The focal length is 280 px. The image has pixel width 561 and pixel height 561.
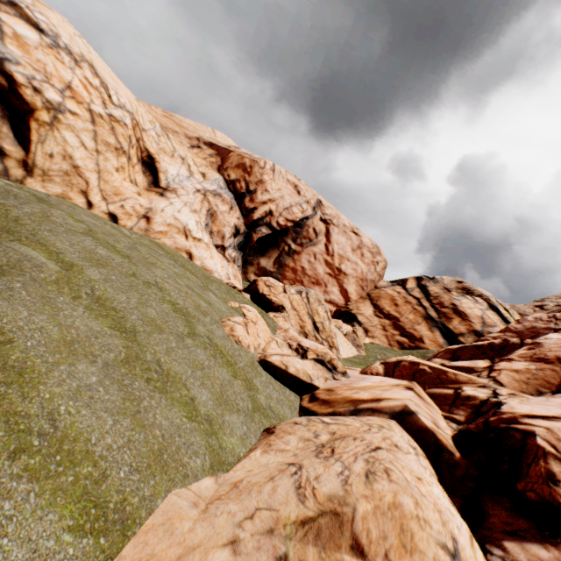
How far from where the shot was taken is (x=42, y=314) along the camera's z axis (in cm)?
704

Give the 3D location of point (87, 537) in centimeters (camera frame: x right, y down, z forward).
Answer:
(-299, 397, 433)

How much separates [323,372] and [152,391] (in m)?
9.16

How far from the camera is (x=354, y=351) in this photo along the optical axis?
87.2 ft

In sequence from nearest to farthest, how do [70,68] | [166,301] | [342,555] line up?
[342,555], [166,301], [70,68]

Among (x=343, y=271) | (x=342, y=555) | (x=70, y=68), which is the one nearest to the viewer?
(x=342, y=555)

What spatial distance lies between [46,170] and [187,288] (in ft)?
36.7

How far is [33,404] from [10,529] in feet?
6.50

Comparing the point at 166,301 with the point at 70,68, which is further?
the point at 70,68

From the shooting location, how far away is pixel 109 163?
62.2 feet

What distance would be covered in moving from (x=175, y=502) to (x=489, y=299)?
4361 cm

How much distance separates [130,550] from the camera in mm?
4496

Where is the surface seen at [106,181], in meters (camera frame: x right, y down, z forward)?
(-11.90, -6.75, 19.19)

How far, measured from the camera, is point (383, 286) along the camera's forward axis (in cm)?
3969

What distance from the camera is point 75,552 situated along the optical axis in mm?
4148

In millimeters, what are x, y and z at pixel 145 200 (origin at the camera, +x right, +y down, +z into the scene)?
(-10448, -6188, 21641)

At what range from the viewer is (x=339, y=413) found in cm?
1091

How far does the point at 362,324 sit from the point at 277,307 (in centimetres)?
1649

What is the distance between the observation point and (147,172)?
23.4 m

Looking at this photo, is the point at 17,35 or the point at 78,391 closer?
the point at 78,391

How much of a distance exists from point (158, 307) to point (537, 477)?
12.2m

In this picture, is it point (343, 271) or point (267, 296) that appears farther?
point (343, 271)

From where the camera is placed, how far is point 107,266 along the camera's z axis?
34.8ft
